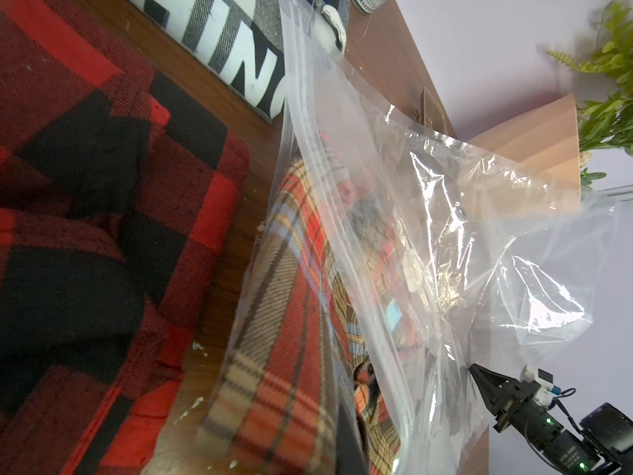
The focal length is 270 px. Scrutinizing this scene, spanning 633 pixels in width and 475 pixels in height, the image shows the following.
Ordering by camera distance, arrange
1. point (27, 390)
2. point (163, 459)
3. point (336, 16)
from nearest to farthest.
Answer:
point (27, 390), point (163, 459), point (336, 16)

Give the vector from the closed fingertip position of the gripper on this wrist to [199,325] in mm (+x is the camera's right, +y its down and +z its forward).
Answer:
(-68, -5, 59)

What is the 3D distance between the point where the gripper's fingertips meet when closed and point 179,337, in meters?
0.074

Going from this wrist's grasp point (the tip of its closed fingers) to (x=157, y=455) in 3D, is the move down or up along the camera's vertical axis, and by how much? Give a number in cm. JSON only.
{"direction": "down", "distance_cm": 5.0}

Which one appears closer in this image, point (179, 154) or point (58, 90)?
point (58, 90)

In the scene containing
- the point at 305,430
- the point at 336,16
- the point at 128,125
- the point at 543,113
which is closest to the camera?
the point at 305,430

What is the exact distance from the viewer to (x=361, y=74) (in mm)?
297

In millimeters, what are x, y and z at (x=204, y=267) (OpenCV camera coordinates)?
(-57, 15, 136)

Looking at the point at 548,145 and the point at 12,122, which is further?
the point at 548,145

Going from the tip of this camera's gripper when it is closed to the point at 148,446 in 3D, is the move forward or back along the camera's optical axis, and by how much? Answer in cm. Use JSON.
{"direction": "forward", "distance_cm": 2.1}

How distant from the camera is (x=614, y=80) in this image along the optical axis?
1.326ft

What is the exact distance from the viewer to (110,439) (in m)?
0.098

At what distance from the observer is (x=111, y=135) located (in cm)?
10.5

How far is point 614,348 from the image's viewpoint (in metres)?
0.568

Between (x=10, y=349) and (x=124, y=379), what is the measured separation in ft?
0.113

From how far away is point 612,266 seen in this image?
615mm

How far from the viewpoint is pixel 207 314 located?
157mm

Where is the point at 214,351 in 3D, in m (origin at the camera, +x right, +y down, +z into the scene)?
(-0.061, 0.064, 0.157)

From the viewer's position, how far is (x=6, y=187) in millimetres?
86

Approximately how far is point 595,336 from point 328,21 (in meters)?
0.829

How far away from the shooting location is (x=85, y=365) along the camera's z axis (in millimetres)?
93

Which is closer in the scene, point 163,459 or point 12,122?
point 12,122

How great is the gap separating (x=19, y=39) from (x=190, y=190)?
0.068 m

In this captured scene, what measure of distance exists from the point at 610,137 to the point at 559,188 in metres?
0.108

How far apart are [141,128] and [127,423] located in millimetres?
113

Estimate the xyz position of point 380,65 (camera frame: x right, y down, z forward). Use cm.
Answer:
(8.0, -19.8, 33.3)

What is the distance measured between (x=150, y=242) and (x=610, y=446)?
59.9 centimetres
